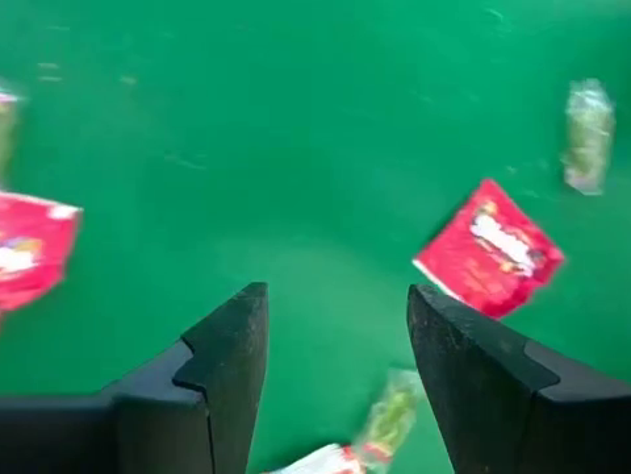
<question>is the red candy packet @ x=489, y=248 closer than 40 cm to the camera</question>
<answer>yes</answer>
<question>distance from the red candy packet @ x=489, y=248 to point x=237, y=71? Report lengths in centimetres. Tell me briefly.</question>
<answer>About 19.5 cm, straight-line.</answer>
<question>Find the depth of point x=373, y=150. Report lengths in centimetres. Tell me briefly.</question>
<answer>The depth is 26.8 cm.</answer>
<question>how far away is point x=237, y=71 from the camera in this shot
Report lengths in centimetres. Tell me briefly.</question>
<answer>24.9 cm, roughly.</answer>
